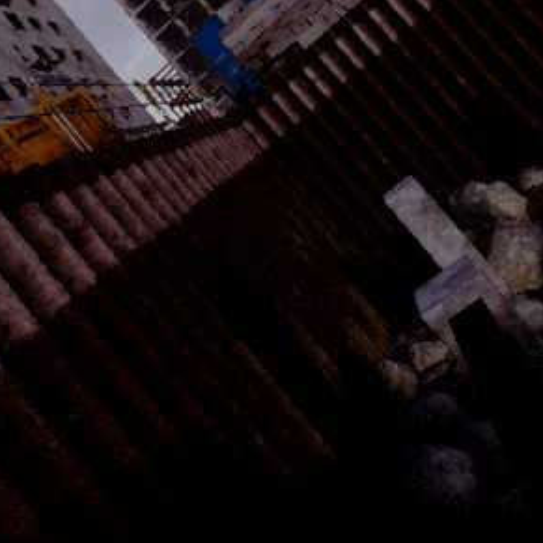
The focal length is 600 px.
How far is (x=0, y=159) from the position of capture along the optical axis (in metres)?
8.56

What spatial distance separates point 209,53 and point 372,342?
65.1m

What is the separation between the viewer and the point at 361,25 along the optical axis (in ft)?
44.3

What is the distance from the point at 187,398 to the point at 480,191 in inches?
364

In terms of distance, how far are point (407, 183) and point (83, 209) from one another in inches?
231

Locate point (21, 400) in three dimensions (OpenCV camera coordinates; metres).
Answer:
(-1.50, 0.74, 3.67)

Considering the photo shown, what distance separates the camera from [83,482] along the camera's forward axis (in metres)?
3.75

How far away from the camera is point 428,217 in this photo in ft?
32.8

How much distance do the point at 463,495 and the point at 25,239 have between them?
18.7 ft

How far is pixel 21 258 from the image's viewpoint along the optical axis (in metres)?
4.45

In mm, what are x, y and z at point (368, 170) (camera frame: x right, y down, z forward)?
(2320, -2497, 14455)

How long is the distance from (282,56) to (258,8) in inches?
69.0

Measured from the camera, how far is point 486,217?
40.3 ft

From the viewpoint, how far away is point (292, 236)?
466 inches

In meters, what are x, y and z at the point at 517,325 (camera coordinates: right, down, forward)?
(1.96, 0.37, 5.19)

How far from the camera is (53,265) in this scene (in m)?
4.89

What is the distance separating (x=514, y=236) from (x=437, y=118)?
13.8ft

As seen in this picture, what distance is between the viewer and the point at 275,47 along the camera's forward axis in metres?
16.8
